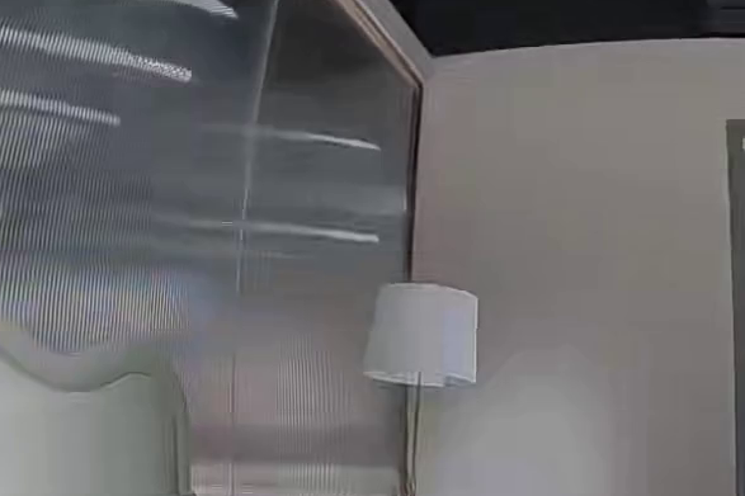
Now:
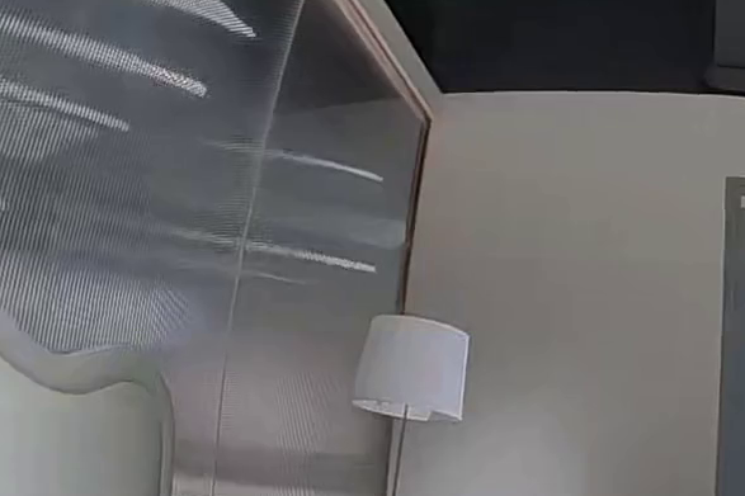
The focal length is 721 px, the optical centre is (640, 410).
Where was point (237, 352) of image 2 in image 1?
[246, 333]
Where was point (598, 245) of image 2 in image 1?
[601, 197]
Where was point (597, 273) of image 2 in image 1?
[602, 225]
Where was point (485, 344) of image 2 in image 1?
[496, 305]
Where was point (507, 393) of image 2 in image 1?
[522, 352]
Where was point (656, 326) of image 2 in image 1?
[666, 275]
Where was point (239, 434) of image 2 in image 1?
[254, 415]
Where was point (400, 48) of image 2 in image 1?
[385, 15]
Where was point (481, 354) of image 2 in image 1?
[492, 315]
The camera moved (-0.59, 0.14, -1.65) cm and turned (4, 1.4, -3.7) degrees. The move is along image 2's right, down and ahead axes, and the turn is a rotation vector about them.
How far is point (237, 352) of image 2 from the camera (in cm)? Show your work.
Same point in image 1: (246, 333)
Lens distortion: too large to triangulate
Depth ≈ 181.9 cm
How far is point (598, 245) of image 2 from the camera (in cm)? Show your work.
Same point in image 1: (601, 197)
Lens distortion: small
Without the rotation = (601, 197) rotated by (-4, -1.4, 3.7) degrees = (596, 248)
Disparity in y = 248 − 245 = 3 px, too small to triangulate
Depth ≈ 303.8 cm
